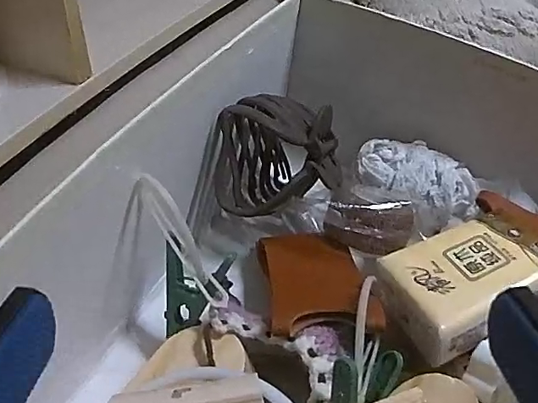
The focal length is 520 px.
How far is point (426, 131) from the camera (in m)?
0.313
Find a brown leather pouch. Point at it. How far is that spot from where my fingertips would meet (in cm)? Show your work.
Where the fingertips would meet: pixel (265, 280), depth ~ 13.1 cm
Brown leather pouch: pixel (312, 272), depth ~ 24.2 cm
Forward = object depth - fingertip depth = 24.2 - 13.1 = 11.1 cm
Right of the fingertips ~ 2.2 cm
Down from the fingertips ~ 2.6 cm
Straight-line distance = sqrt(forward**2 + right**2 + down**2) = sqrt(11.1**2 + 2.2**2 + 2.6**2) = 11.6 cm
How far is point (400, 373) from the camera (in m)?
0.185
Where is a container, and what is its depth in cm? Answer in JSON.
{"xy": [401, 80], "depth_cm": 30.5}
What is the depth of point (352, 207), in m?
0.262
